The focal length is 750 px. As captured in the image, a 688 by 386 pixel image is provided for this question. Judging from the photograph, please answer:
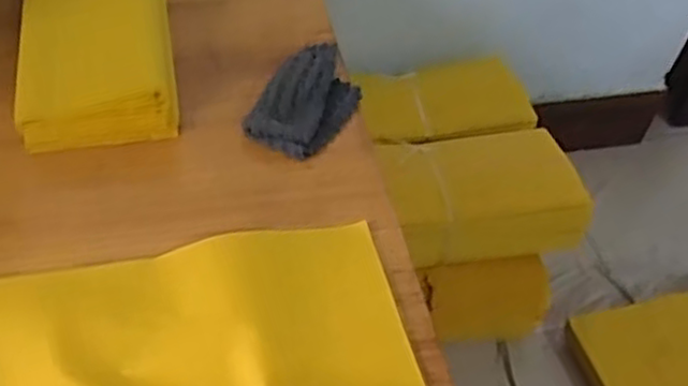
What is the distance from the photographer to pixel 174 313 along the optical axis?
1.609ft

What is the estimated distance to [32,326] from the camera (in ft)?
1.562

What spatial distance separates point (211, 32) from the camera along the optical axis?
707 mm

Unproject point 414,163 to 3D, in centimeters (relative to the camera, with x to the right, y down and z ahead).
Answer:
(8.1, -3.5, 87.9)

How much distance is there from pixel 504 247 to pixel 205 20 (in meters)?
0.417

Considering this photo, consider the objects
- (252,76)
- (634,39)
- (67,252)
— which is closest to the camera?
(67,252)

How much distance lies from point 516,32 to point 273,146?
2.382ft

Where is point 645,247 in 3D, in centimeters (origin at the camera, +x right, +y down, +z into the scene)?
(43.6, 7.7, 114.4)

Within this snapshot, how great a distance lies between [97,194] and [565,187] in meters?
0.525

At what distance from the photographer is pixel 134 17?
0.610 metres

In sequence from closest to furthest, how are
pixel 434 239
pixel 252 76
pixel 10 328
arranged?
1. pixel 10 328
2. pixel 252 76
3. pixel 434 239

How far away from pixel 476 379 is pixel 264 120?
568mm

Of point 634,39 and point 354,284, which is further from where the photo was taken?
point 634,39

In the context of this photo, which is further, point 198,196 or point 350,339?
point 198,196

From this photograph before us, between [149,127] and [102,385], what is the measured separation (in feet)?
0.718

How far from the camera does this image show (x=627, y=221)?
1149 mm

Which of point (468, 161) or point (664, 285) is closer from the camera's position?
point (468, 161)

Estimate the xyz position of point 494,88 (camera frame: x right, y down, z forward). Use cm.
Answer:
(19.4, -13.7, 98.8)

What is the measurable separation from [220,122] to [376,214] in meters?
0.158

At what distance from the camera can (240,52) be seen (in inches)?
27.19

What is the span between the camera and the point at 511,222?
0.864 m

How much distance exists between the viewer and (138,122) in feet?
1.922

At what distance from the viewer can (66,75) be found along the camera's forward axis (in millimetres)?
569
